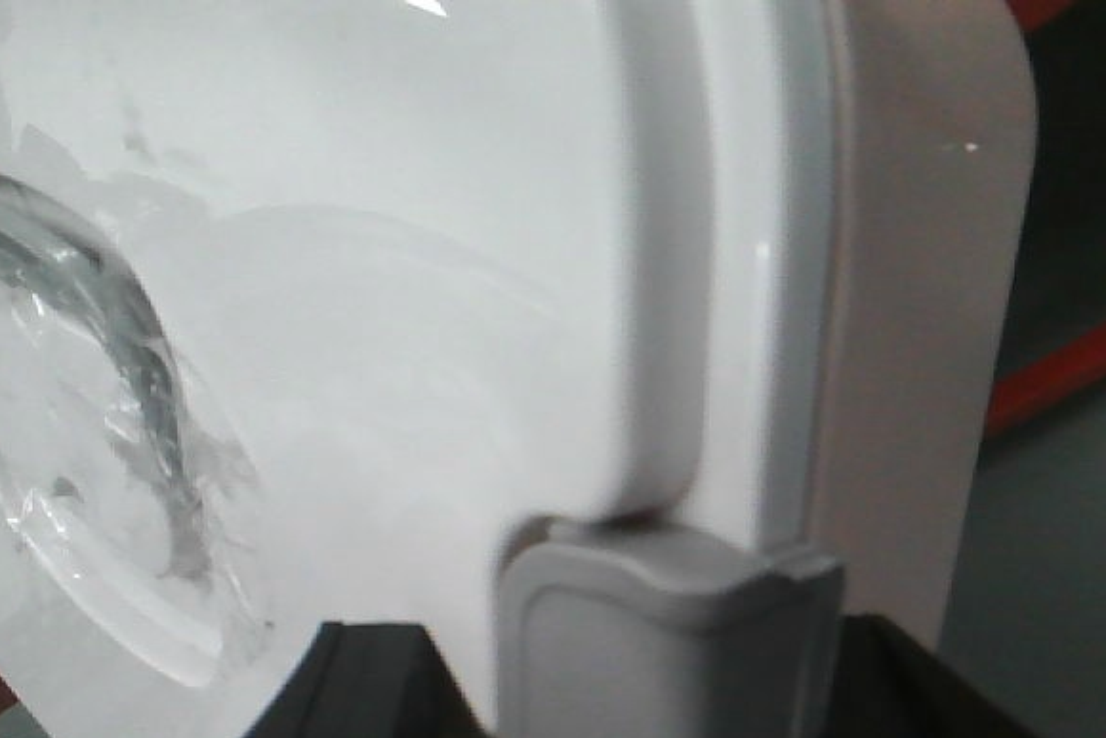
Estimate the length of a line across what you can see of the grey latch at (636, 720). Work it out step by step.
Actual size ≈ 3.4 cm
Opposite edges: (500, 718), (817, 724)
Size in pixels = √((817 − 500)² + (724 − 718)²) = 317 px
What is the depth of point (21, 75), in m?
0.15
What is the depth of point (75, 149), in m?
0.15
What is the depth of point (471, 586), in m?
0.11
